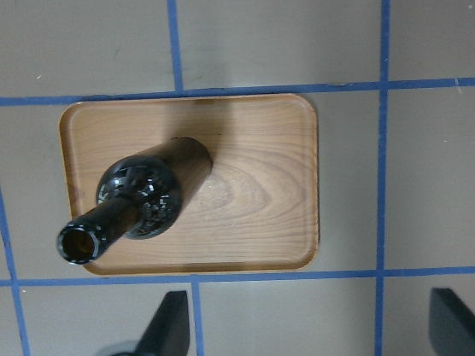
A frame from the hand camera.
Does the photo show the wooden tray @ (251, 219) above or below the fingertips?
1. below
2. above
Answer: 2
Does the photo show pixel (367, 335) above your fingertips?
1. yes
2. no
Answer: 2
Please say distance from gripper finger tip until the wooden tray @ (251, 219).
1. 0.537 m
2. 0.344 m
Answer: 2
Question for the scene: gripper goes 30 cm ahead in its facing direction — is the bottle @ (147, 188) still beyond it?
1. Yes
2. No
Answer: 2
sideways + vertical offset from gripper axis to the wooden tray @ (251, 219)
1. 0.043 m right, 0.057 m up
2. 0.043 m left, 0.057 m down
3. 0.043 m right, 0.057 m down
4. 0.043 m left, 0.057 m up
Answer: 2
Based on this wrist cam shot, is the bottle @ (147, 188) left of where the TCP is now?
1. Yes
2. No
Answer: 1
